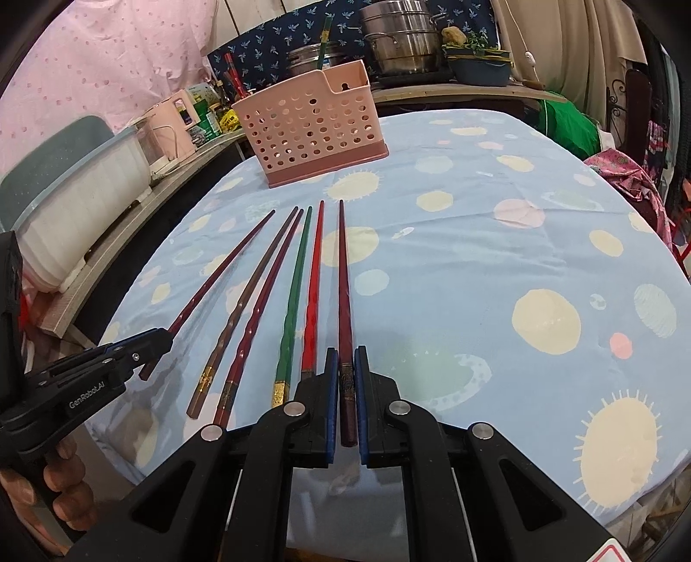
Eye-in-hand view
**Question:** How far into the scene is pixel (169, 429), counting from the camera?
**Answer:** 0.142 meters

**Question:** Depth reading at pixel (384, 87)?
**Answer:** 0.761 meters

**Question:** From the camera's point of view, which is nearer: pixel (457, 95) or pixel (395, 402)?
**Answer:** Pixel (395, 402)

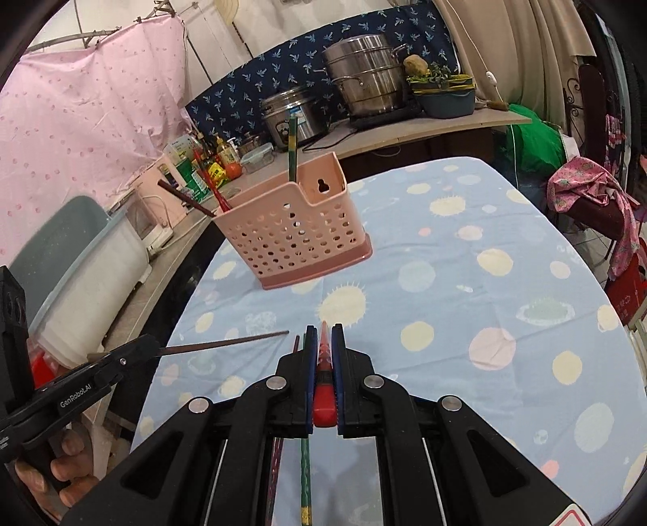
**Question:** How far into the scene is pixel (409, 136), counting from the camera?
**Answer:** 0.626 meters

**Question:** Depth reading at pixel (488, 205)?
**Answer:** 0.324 meters

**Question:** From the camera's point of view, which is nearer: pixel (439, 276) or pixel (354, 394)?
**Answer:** Pixel (354, 394)

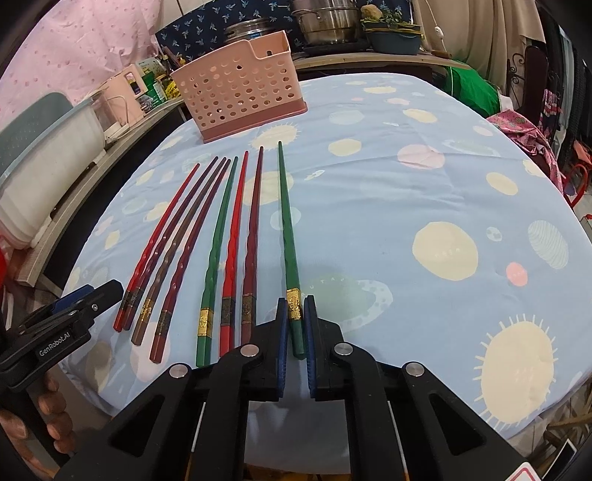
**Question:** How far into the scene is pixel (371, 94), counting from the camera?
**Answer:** 0.328 meters

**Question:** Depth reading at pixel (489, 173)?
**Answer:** 0.154 meters

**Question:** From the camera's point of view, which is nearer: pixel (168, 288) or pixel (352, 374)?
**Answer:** Pixel (352, 374)

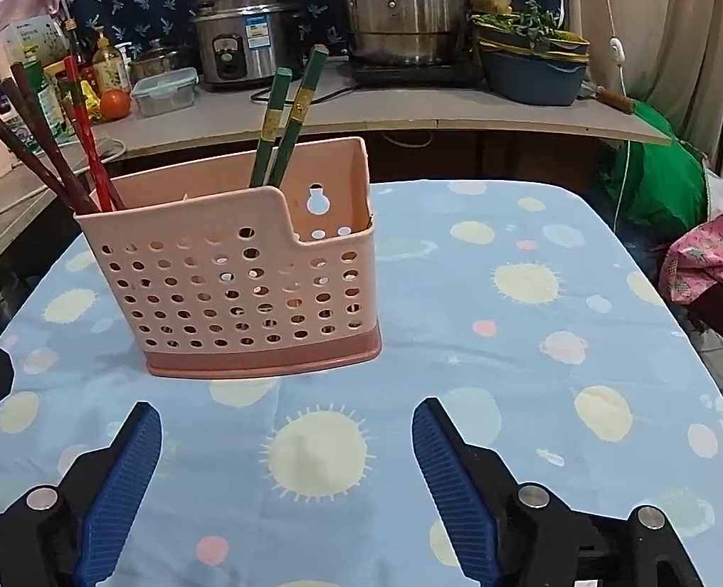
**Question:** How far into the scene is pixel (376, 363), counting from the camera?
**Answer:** 0.316 meters

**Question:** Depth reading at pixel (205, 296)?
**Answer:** 0.272 meters

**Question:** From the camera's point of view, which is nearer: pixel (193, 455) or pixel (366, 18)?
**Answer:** Pixel (193, 455)

